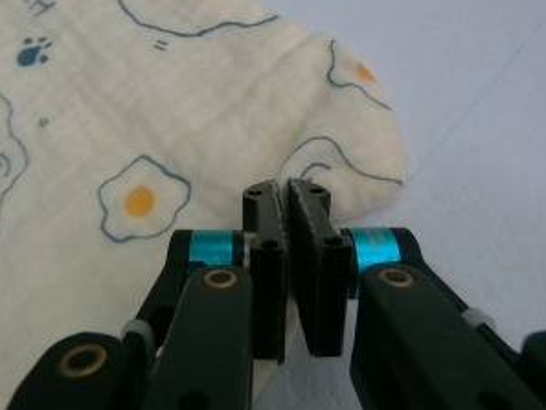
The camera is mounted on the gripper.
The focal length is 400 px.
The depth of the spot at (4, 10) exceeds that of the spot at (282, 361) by 0.07 m.
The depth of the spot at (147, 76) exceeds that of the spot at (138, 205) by 0.03 m.
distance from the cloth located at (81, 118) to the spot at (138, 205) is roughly 0.04 m
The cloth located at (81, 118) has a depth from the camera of 0.13 m.
